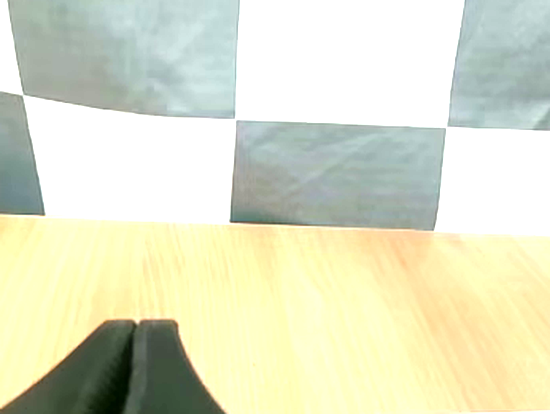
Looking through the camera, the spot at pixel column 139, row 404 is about 8.8 cm away.
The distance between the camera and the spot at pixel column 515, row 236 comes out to 48.3 cm.
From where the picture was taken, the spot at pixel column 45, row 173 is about 44.6 cm away.
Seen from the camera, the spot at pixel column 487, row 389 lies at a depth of 33.2 cm.
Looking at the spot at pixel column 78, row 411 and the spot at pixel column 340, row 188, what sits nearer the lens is the spot at pixel column 78, row 411.
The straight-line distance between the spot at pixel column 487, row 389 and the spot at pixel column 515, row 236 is 18.2 cm.
